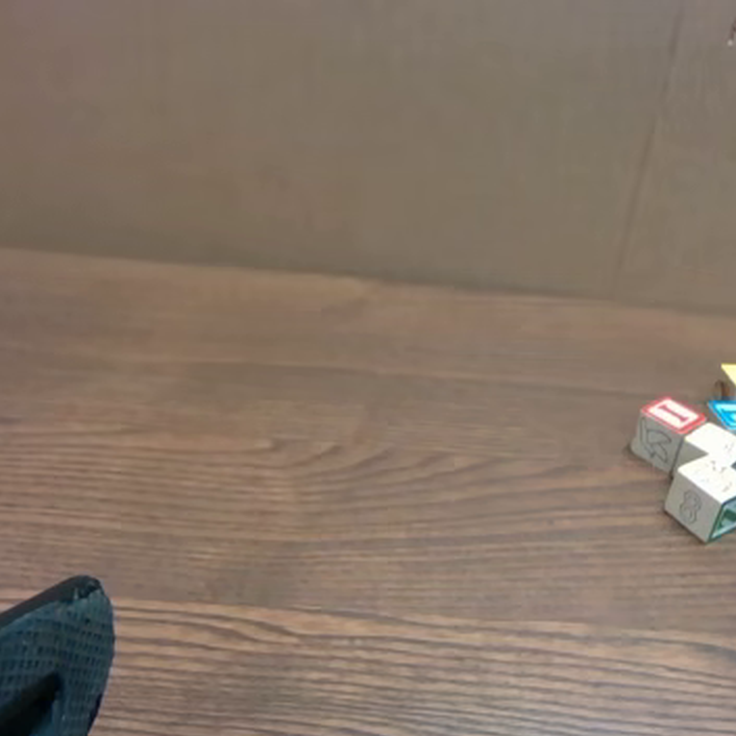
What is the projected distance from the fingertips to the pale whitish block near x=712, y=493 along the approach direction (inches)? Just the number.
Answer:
8.5
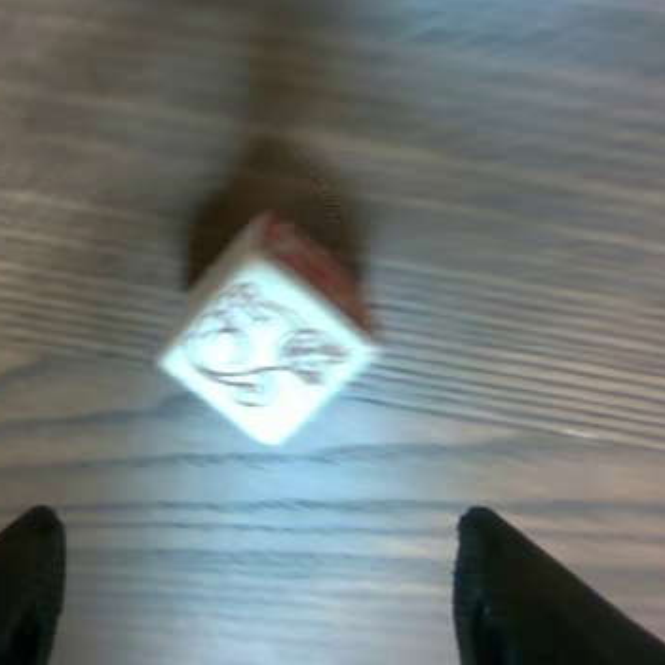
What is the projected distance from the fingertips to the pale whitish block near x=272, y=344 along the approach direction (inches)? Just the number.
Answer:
1.2
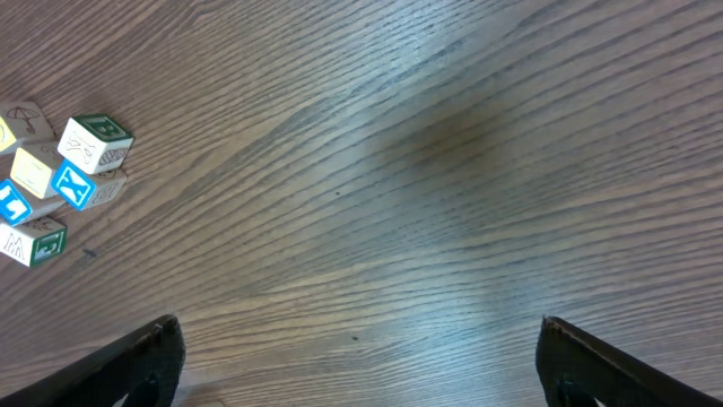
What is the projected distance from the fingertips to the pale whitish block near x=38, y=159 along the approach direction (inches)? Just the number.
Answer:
7.2
